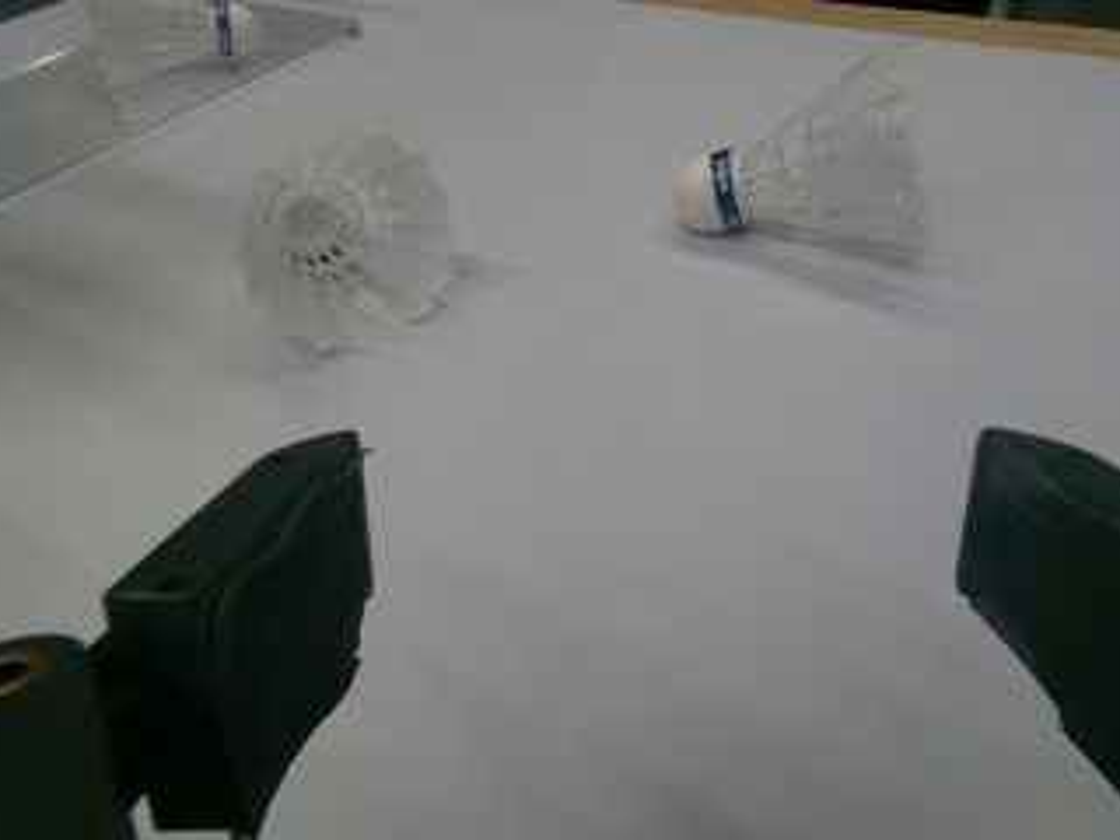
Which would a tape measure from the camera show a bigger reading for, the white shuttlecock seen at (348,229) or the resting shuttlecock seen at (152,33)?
the resting shuttlecock
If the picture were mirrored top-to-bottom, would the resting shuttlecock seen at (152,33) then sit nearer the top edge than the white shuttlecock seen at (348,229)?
no
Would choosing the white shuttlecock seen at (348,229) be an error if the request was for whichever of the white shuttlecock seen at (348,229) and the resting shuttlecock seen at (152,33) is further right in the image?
no
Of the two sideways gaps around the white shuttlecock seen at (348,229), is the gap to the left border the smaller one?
yes
